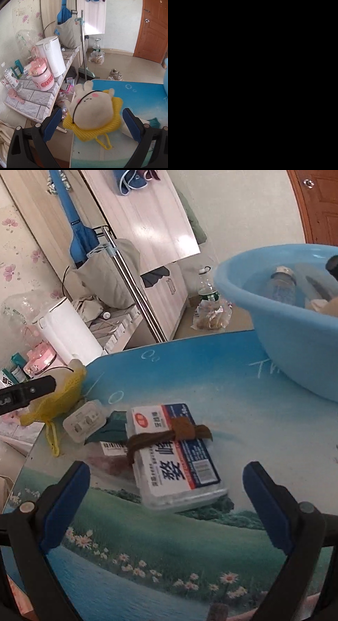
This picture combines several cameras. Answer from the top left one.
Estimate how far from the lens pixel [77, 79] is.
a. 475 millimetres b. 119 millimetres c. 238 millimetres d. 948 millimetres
d
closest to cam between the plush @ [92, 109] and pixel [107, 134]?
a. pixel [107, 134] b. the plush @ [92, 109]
b
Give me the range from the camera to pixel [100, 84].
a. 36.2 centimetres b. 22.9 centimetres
b
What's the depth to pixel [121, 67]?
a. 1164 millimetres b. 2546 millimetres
a
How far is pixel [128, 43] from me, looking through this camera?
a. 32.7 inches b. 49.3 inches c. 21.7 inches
b
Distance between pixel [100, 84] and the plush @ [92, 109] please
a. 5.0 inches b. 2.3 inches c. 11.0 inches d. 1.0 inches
a
